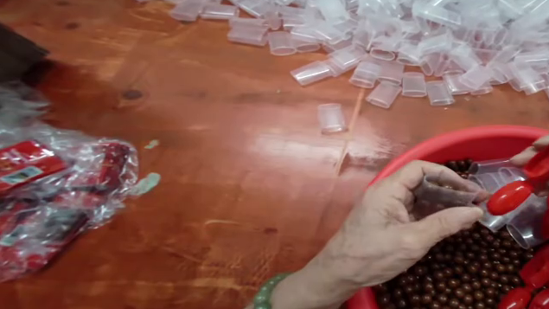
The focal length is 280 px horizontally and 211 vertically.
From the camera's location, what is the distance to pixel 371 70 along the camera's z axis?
417 mm

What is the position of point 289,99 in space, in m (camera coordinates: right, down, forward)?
(0.020, -0.106, 0.439)

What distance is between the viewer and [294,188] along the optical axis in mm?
384

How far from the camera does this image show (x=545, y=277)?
0.19m

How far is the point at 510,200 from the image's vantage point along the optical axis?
0.14 metres

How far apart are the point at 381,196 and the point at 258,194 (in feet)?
0.79

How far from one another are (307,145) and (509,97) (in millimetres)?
337

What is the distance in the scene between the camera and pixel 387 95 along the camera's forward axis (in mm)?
389

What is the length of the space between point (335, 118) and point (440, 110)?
161 millimetres

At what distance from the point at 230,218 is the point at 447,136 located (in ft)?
0.94

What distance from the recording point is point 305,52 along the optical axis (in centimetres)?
46.8

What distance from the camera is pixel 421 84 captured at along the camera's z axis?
0.38 meters

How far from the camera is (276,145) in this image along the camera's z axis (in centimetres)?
41.5

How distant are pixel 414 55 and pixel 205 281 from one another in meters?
0.48

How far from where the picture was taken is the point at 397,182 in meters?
0.17

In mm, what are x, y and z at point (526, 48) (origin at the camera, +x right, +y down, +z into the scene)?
(389, -235, 333)

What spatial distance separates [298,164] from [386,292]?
224 millimetres

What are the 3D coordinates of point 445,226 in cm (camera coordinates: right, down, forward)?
(9.8, 6.1, 15.1)
